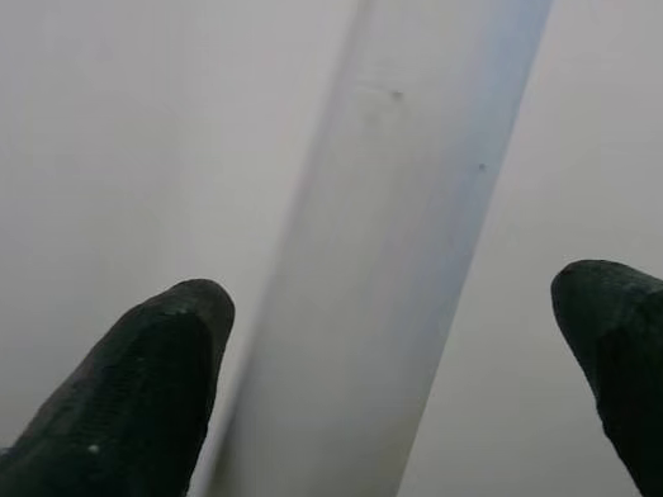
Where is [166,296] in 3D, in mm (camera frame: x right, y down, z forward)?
(-29, 8, 93)

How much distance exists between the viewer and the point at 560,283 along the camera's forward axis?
0.320 ft

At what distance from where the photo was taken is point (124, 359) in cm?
7.1

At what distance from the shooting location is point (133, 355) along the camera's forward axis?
0.07 meters

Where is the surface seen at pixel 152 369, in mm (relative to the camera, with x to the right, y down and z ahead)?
(-24, 16, 71)

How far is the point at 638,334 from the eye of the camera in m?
0.07

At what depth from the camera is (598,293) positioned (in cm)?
8.5

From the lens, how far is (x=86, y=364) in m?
0.08

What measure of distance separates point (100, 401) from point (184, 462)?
18mm

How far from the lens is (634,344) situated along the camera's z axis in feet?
0.24

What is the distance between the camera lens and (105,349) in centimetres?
7.8

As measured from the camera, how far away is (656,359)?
2.71 inches

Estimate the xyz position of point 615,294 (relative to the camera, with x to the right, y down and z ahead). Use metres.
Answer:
(0.046, 0.007, 0.081)
